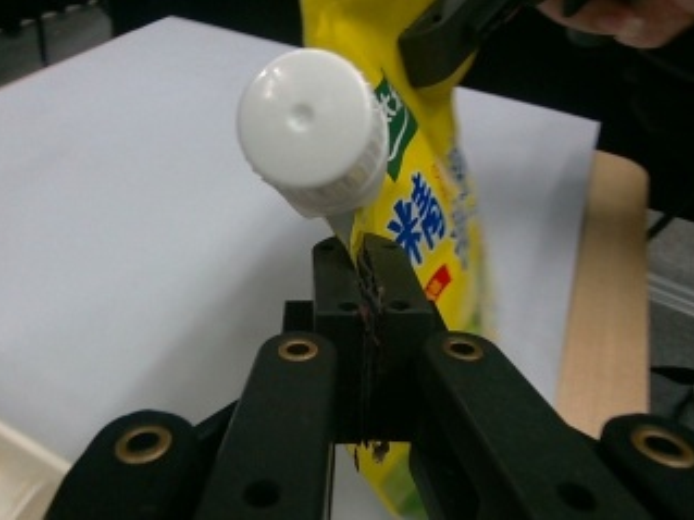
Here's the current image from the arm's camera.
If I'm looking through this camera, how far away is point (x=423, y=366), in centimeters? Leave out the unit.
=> 7.6
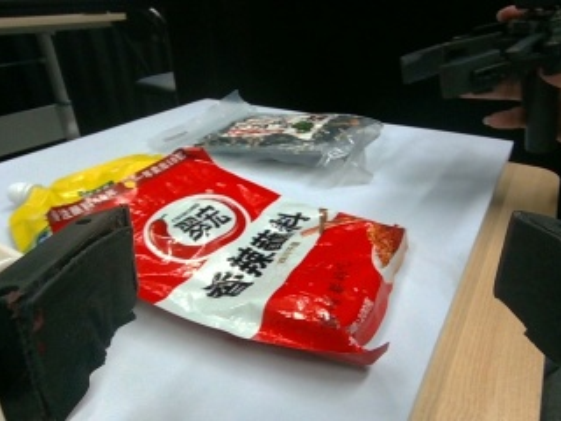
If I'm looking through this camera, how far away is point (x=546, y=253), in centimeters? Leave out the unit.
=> 7.8
